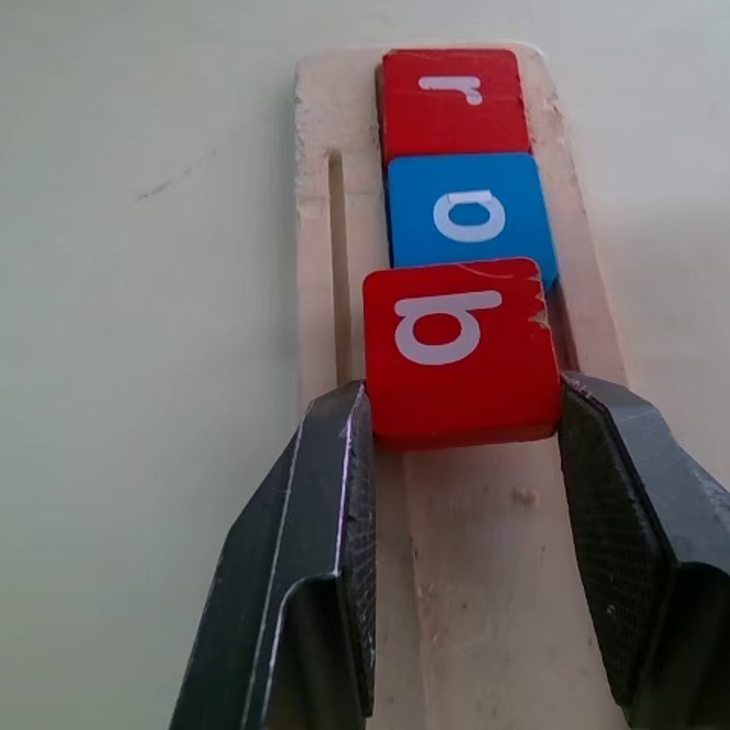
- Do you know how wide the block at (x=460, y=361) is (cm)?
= 3
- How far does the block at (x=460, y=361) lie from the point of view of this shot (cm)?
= 9
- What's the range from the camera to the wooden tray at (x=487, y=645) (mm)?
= 90
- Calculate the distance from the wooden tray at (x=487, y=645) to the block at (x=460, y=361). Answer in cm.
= 4
